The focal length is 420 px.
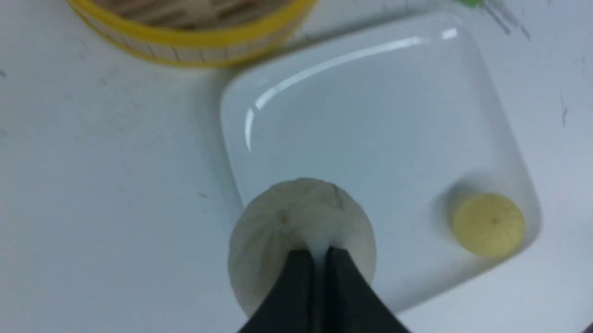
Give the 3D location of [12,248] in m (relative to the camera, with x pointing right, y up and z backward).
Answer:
(-0.211, -0.056, -0.308)

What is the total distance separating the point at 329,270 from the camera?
10.3cm

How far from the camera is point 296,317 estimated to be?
8.1cm

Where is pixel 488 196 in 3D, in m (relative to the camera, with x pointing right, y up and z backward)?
(0.167, -0.022, -0.371)

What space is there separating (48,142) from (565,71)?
0.463 m

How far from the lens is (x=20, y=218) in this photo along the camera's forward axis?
0.311m

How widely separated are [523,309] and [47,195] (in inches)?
16.09

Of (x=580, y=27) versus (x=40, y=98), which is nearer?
(x=40, y=98)

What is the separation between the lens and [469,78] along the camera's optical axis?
386 millimetres

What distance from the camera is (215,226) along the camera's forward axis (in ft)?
1.099

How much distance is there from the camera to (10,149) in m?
0.315

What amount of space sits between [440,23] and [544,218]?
8.03 inches

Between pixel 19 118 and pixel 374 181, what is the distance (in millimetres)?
284

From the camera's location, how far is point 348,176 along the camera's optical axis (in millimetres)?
357

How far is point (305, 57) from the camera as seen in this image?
362 millimetres

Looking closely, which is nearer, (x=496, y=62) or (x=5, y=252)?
(x=5, y=252)

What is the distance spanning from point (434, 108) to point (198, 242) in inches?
9.24

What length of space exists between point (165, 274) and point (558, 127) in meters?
0.377

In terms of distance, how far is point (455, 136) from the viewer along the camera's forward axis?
377mm

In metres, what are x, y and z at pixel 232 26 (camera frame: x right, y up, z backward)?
(-0.051, 0.111, -0.318)

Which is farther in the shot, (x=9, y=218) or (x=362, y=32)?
(x=362, y=32)
